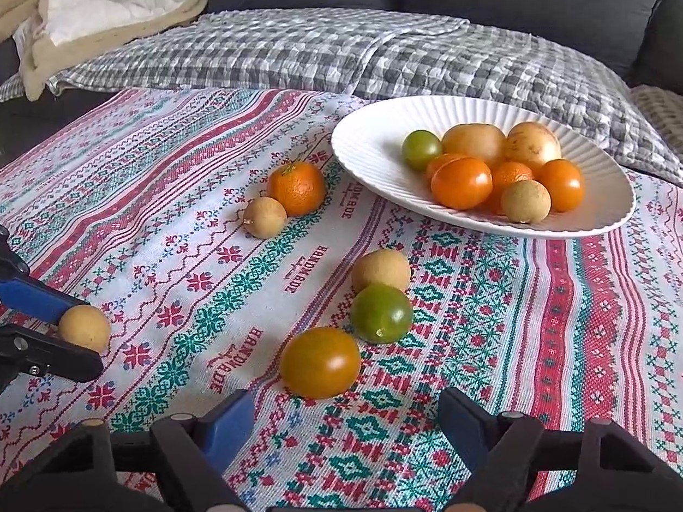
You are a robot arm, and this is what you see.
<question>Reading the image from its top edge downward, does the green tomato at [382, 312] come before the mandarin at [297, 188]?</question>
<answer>no</answer>
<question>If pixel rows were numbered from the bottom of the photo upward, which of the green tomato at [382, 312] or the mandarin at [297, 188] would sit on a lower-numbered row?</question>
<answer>the green tomato</answer>
